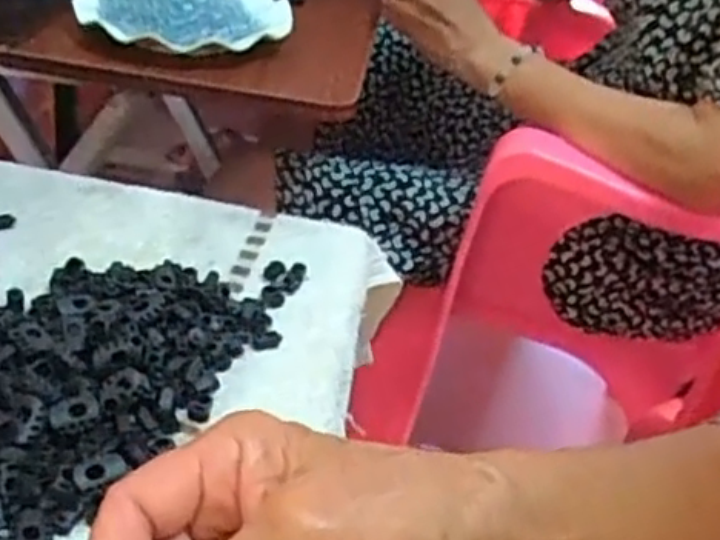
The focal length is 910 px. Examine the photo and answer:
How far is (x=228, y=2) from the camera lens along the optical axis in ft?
2.578

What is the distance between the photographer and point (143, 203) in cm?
59.0

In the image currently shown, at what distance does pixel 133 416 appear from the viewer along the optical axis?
404 mm

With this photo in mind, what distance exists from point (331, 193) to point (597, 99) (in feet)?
0.791

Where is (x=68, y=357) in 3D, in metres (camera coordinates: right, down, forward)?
(-0.137, 0.041, 0.415)

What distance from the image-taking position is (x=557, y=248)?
84.3cm

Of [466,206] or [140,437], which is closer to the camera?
[140,437]

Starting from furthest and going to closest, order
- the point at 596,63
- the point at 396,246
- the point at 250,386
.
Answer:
the point at 596,63 → the point at 396,246 → the point at 250,386

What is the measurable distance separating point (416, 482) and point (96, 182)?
38.0 cm

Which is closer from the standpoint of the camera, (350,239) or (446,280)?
(350,239)

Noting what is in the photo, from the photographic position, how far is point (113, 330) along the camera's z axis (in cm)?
43.8

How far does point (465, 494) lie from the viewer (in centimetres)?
30.0

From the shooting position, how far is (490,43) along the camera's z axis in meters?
0.799

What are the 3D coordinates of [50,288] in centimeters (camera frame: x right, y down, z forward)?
(-17.1, 1.0, 48.4)

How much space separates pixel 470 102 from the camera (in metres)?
1.091

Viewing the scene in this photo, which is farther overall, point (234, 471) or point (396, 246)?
point (396, 246)

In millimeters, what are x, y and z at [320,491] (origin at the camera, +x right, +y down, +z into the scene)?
(-13, 67, 277)

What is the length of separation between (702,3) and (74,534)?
0.640 metres

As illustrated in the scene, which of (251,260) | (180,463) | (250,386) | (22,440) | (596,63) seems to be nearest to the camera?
(180,463)

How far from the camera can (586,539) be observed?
33.2 centimetres

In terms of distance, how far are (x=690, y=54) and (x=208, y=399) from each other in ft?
1.729

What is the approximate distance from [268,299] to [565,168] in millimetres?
331

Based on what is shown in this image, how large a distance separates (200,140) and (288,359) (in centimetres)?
83.8
